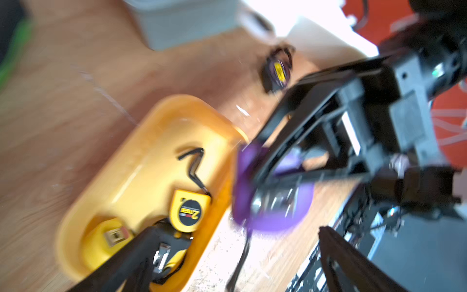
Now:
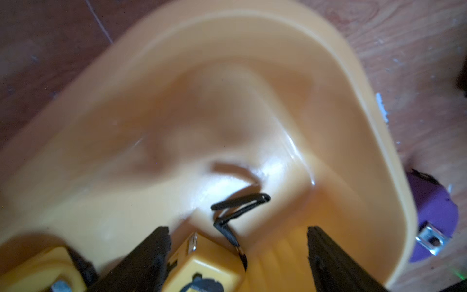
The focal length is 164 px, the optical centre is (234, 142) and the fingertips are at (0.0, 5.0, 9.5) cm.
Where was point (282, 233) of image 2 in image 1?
[227, 177]
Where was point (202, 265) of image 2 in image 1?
[183, 193]
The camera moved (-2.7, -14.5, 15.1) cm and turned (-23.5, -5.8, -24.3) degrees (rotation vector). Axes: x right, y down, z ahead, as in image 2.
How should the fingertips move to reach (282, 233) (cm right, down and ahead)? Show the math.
Match in image 1: (227, 177)
Lens distortion: small
Corrected for the turn = (227, 177) rotated by (23.5, 5.8, 24.3) degrees = (244, 108)
Disparity in y = 108 − 233 = -125 px
Pixels from centre = 108 − 142 = -34 px
Depth = (focal length × move down − pixels from centre × move ahead) / disparity = (164 × (-14.5) − (-34) × 15.1) / (-125) = (-2378 − (-513.4)) / (-125) = -1864.6 / (-125) = 14.9 cm
Right of the camera ≈ 4.4 cm
Down from the camera ≈ 7.7 cm
From the fingertips = (right, down, depth) − fingertips = (4.4, 7.7, 14.9) − (0.0, 5.0, 9.5) = (4.4, 2.7, 5.4) cm
Between the fingers? no
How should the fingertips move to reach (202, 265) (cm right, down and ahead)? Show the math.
Match in image 1: (183, 193)
Lens distortion: small
Corrected for the turn = (183, 193) rotated by (23.5, 5.8, 24.3) degrees = (199, 105)
Disparity in y = 105 − 265 = -160 px
Pixels from centre = 105 − 142 = -37 px
Depth = (focal length × move down − pixels from centre × move ahead) / disparity = (164 × (-14.5) − (-37) × 15.1) / (-160) = (-2378 − (-558.7)) / (-160) = -1819.3 / (-160) = 11.4 cm
Right of the camera ≈ -2.3 cm
Down from the camera ≈ 8.0 cm
From the fingertips = (right, down, depth) − fingertips = (-2.3, 8.0, 11.4) − (0.0, 5.0, 9.5) = (-2.3, 3.0, 1.9) cm
Between the fingers? no
